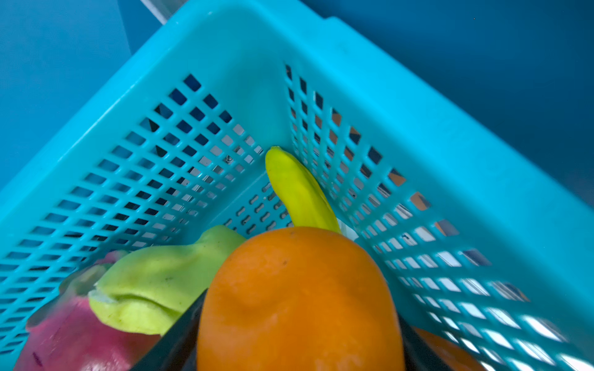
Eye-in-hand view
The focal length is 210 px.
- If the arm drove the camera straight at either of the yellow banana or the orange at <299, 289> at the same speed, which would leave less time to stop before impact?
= the orange
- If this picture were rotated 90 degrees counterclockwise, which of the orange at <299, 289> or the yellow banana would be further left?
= the yellow banana
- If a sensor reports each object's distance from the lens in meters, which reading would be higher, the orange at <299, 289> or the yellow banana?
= the yellow banana
